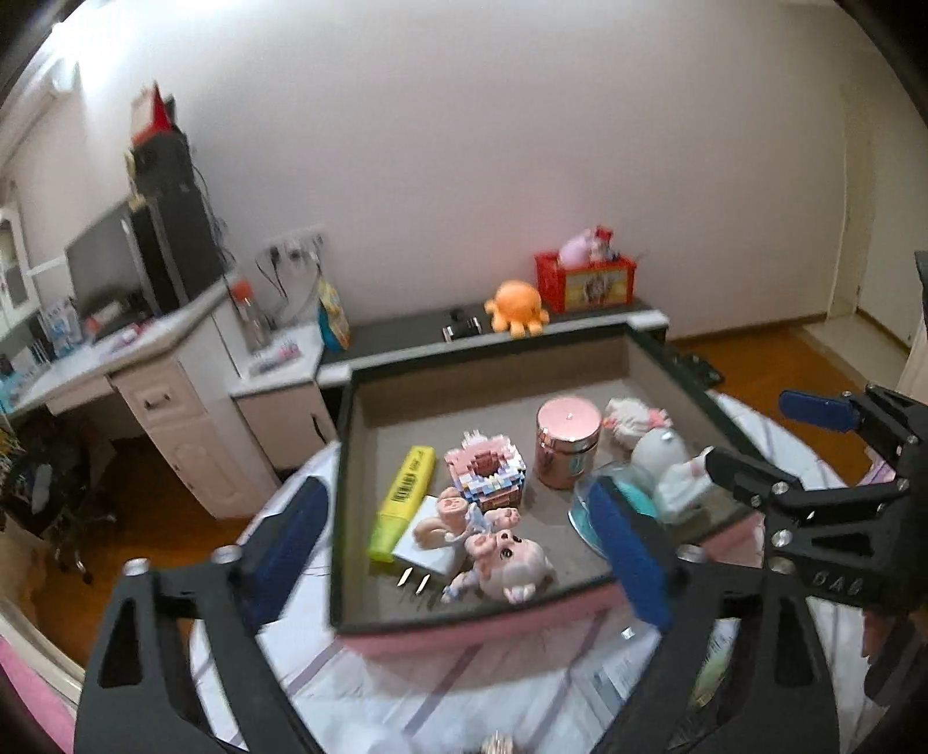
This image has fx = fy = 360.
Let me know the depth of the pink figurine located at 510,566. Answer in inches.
Its depth is about 6.5 inches.

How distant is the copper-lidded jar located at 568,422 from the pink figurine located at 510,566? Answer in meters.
About 0.103 meters, straight-line.

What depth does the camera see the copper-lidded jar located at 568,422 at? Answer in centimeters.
Roughly 22.6 centimeters.

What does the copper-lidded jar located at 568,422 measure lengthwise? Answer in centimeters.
Probably 6.6 centimeters.

